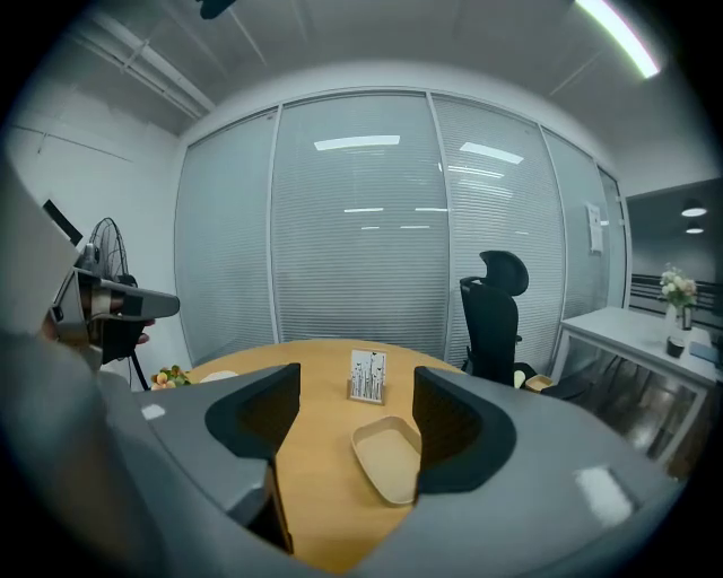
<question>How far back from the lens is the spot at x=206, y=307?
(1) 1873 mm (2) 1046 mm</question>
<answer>(2) 1046 mm</answer>
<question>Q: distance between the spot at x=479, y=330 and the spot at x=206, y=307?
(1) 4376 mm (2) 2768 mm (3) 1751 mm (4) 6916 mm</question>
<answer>(3) 1751 mm</answer>
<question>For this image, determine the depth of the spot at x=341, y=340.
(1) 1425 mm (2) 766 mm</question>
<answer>(2) 766 mm</answer>
